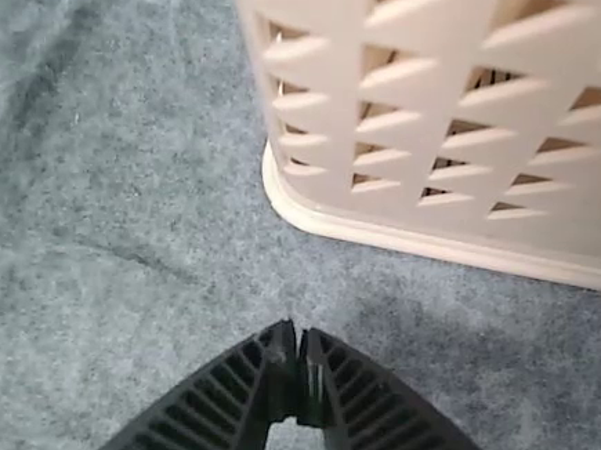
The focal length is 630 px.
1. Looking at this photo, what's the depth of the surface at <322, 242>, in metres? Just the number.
0.165
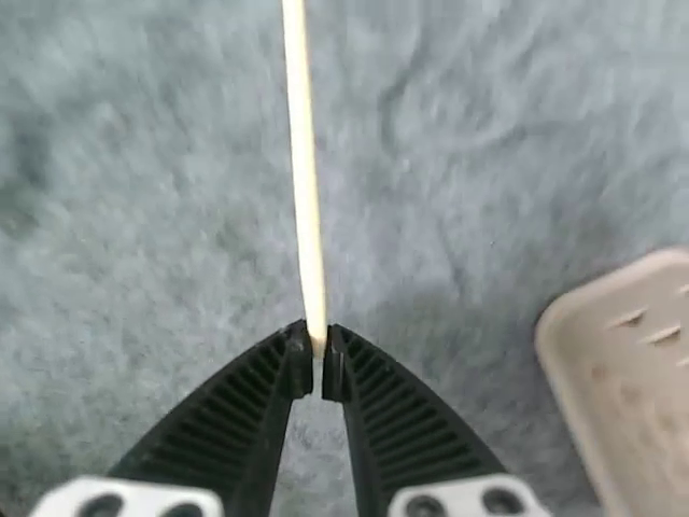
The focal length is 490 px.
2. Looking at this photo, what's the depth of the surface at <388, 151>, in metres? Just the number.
0.175
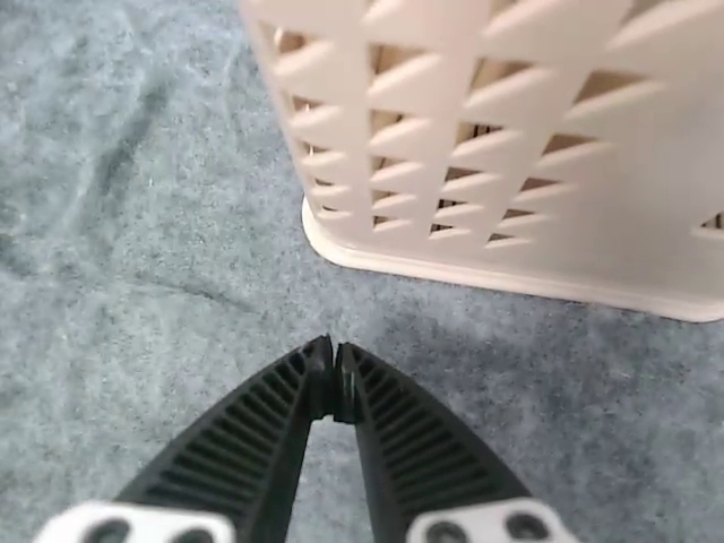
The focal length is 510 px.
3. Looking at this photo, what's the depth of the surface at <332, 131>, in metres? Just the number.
0.097
